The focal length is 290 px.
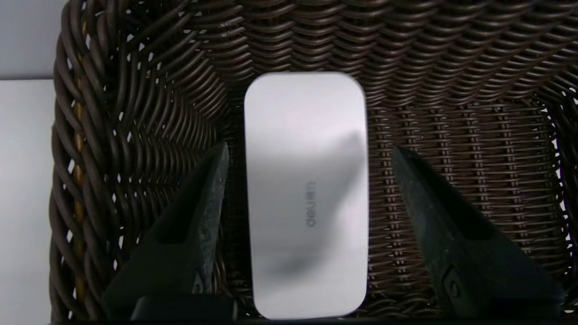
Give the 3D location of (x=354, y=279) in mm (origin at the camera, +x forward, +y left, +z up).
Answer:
(150, -34, -59)

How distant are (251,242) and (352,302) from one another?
62 mm

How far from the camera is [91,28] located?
96 mm

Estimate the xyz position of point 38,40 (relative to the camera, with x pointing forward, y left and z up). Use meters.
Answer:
(0.199, 0.172, 0.086)

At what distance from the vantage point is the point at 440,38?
0.136m

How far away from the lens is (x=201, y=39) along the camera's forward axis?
128 mm

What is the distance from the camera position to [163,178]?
13.1cm

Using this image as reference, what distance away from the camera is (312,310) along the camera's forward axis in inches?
5.95

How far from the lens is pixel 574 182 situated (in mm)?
192

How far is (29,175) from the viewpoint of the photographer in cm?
19.7

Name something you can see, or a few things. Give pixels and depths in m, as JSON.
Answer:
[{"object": "flat white case", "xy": [307, 180], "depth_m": 0.147}]

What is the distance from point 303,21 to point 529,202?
0.644ft

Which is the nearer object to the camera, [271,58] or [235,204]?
[271,58]

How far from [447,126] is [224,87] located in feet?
0.494

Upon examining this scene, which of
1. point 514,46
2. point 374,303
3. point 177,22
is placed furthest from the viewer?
point 374,303

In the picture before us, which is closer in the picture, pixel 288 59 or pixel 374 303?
pixel 288 59

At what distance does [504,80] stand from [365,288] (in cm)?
15.3

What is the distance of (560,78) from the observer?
18.0 cm
